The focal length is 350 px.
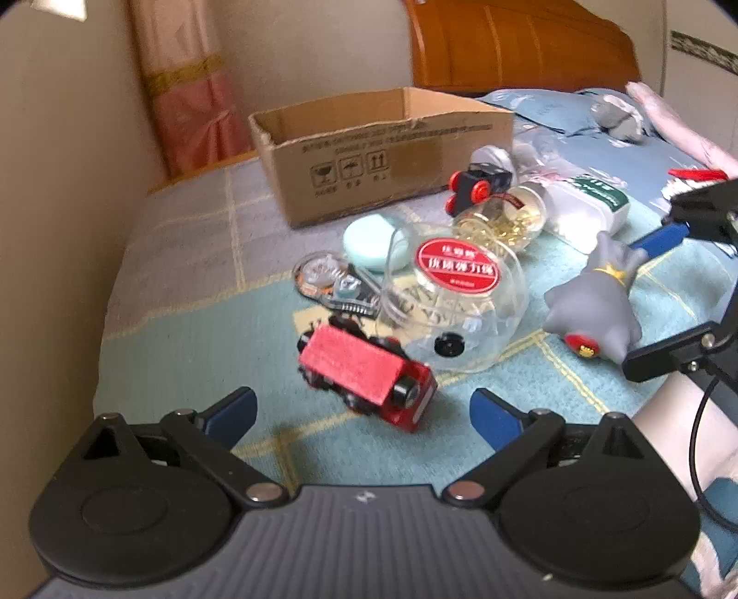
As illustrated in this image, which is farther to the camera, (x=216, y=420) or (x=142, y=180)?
(x=142, y=180)

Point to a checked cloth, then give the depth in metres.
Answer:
[194, 332], 0.209 metres

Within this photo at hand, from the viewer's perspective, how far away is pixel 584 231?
228 mm

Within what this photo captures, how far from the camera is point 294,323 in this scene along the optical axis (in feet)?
0.69

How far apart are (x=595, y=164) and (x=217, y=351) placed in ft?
2.99

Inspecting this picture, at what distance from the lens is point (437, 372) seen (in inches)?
6.80

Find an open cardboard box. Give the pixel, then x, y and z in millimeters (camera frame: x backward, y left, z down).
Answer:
[383,155], at (-272, -15, -131)

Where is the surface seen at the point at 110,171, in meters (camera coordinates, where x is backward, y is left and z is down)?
(-0.410, 0.414, -0.225)

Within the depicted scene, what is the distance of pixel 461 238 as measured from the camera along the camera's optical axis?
18.3 cm

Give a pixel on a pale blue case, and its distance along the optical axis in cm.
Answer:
(374, 242), 23.0 cm

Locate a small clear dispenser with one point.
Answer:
(335,286)

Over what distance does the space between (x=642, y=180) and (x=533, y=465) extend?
3.047 feet

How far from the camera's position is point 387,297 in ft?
0.53

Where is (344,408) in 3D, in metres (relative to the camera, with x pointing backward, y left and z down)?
(-0.163, 0.010, 0.048)

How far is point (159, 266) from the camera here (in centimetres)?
26.8

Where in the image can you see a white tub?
(586, 212)

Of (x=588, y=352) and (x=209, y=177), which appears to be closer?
(x=588, y=352)

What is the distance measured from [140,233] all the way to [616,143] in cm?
129.7

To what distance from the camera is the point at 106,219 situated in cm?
37.8

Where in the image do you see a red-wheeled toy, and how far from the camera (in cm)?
(478, 187), 23.5 cm

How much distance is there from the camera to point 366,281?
0.22m

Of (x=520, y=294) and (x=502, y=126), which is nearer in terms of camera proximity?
(x=520, y=294)

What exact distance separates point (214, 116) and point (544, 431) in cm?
98.5
